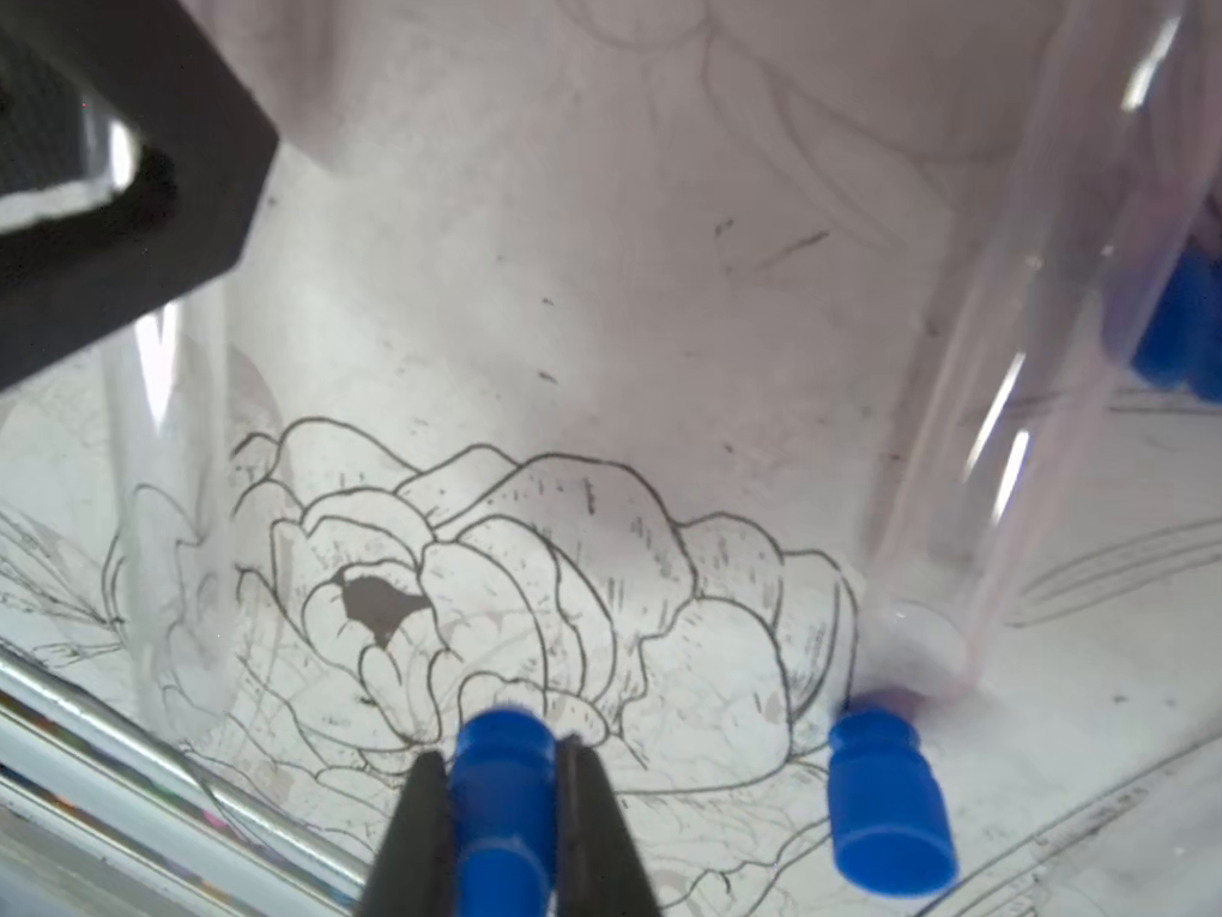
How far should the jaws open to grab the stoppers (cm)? Just about 1.5 cm.
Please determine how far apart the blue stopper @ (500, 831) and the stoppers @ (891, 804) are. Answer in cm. That's roughly 5.6 cm.
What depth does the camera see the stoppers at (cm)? Around 10.7 cm.
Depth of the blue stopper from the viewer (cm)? About 8.6 cm from the camera.
